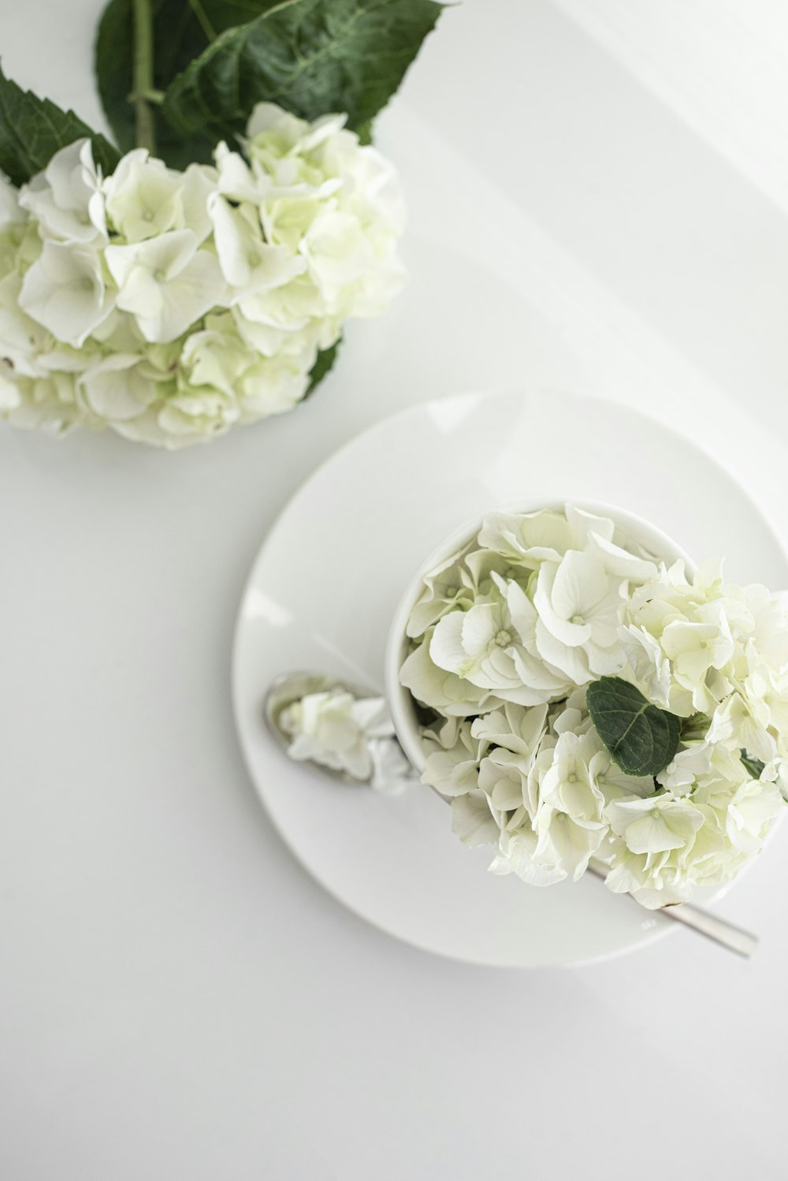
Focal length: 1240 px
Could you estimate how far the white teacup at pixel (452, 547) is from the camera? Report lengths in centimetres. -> 28.0
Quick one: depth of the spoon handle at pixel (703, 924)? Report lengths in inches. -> 13.6
